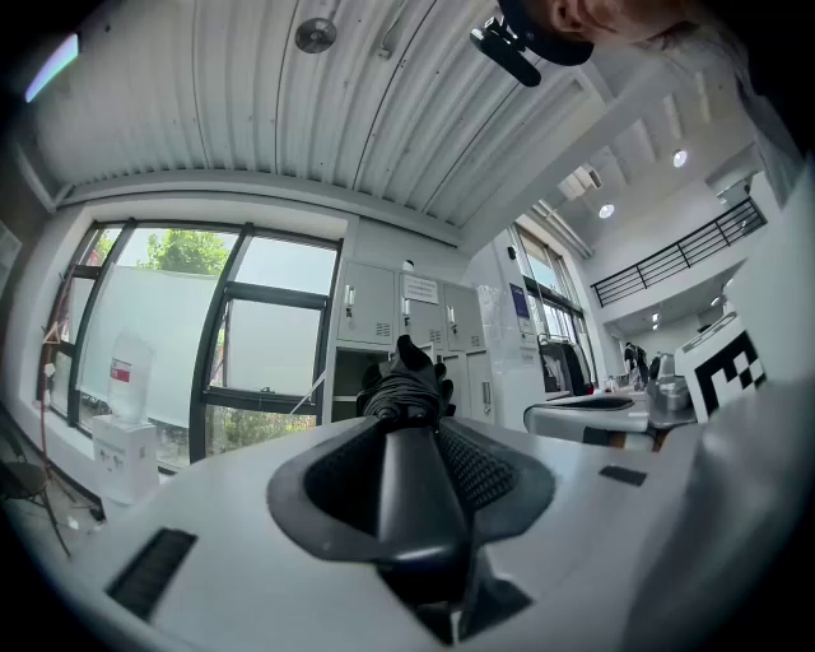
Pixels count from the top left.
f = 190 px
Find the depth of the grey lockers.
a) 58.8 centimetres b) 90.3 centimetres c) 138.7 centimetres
b

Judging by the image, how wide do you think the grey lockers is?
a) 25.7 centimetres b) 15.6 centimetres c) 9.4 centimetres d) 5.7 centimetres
a

